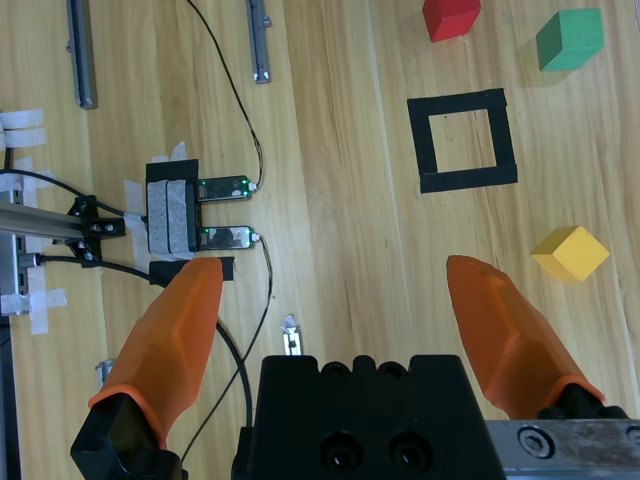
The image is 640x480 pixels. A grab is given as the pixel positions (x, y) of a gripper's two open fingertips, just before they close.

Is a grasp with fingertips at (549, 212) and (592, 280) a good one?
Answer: Yes

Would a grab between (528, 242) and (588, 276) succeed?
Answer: Yes

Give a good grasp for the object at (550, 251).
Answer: [[556, 215], [565, 294]]

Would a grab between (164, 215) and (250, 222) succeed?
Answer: No

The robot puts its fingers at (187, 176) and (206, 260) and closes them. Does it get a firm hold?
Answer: Yes

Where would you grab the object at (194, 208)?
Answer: [[202, 175], [206, 261]]

